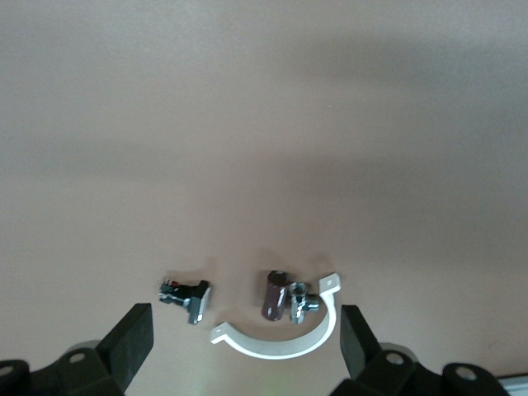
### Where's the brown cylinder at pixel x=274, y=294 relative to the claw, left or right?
Should be right.

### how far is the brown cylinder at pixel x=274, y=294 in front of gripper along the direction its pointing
224 mm more.

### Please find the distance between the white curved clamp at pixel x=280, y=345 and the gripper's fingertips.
338 mm away.

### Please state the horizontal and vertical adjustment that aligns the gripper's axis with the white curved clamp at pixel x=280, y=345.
Go 31 mm to the right and 174 mm down.

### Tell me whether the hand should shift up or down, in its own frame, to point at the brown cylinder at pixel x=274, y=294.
In the gripper's own frame, pointing straight at the brown cylinder at pixel x=274, y=294 requires the gripper to move down.

